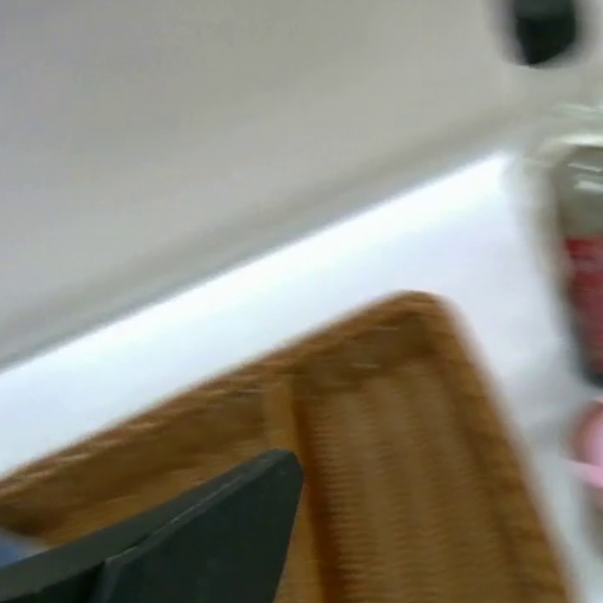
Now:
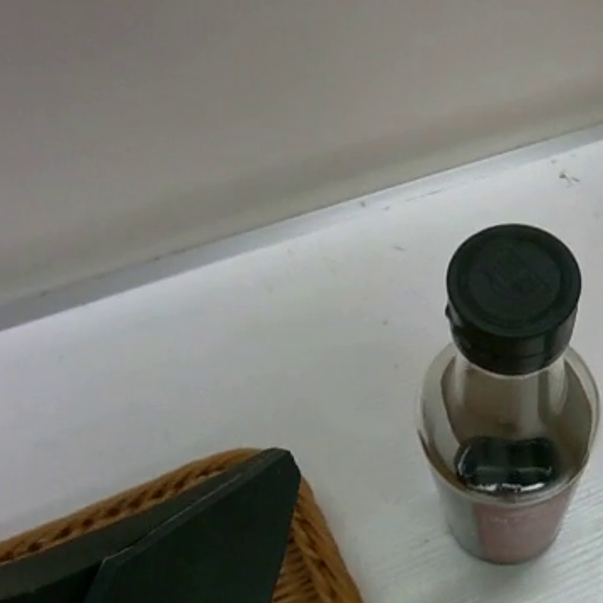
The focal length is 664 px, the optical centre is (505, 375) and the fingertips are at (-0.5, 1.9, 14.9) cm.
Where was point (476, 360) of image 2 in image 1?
[529, 60]
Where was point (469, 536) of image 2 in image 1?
[580, 352]
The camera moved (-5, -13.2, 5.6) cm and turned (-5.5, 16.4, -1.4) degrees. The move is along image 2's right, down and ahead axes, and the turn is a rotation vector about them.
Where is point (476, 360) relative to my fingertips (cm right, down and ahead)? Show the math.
Same point in image 1: (529, 60)
Lens distortion: small
Corrected for the turn = (529, 60) rotated by (5.5, -16.4, 1.4) degrees = (341, -35)
Parallax in y = -35 - 360 = -395 px
Pixels from centre = -35 - 375 = -410 px
Depth = (focal length × move down - pixels from centre × move ahead) / parallax = (664 × (-13.2) - (-410) × 5.6) / (-395) = (-8764.8 - (-2296)) / (-395) = -6468.8 / (-395) = 16.4 cm
Right of the camera = (x - centre x) × depth / focal length = (476 - 505) × 16.4 / 664 = -0.7 cm
Down from the camera = (y - centre y) × depth / focal length = (360 - 375) × 16.4 / 664 = -0.4 cm
Offset = (right, down, depth) - fingertips = (-0.7, -0.4, 16.4) - (-0.5, 1.9, 14.9) = (-0.2, -2.3, 1.5) cm
Between the fingers? no
